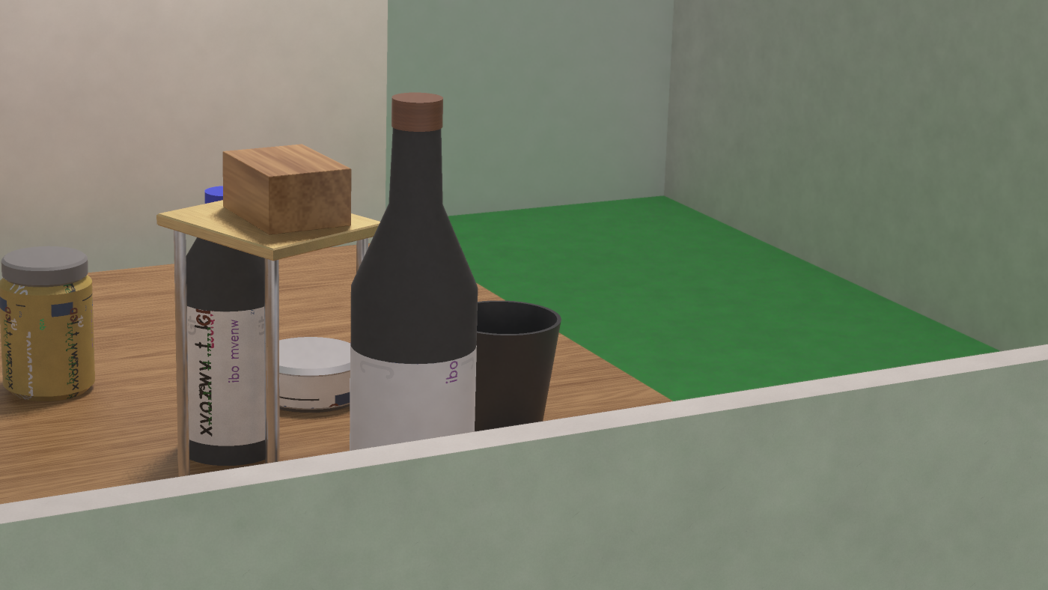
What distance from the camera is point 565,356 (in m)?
1.72

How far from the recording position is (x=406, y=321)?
121.5cm

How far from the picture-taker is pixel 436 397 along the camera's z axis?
1.23 metres

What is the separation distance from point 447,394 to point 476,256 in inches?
156.39

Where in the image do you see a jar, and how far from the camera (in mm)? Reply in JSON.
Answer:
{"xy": [46, 323], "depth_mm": 1554}

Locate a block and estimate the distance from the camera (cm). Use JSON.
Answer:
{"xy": [287, 189], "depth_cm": 130.9}

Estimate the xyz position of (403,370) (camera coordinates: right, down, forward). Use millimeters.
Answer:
(-71, 44, 1224)

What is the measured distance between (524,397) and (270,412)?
0.23 meters

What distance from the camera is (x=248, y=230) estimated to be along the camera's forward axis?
132.1 centimetres

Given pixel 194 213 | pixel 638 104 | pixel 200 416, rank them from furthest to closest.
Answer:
pixel 638 104
pixel 200 416
pixel 194 213

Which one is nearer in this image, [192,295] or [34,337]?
[192,295]

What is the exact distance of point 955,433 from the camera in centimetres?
106.1

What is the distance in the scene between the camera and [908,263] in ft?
15.98

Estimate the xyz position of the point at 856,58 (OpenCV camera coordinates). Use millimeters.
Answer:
(793, -565, 4971)

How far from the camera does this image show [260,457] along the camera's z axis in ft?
4.83

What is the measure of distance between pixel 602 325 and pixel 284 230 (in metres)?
3.39

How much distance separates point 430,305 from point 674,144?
15.139ft

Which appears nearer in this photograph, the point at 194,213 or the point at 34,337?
the point at 194,213

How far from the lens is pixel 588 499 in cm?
96.5
